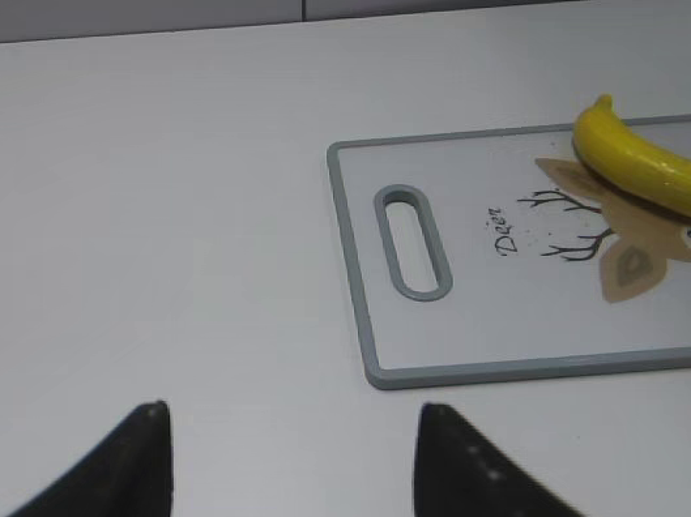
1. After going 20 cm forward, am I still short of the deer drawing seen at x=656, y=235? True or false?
true
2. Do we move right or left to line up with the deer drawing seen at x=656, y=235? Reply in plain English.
Relative to the gripper, the deer drawing seen at x=656, y=235 is on the right.
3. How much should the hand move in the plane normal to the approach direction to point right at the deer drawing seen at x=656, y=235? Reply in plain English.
In the gripper's own frame, pointing the fingers straight at the deer drawing seen at x=656, y=235 calls for a shift of 25.3 cm right and 5.4 cm down.
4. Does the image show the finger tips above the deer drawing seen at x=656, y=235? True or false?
False.
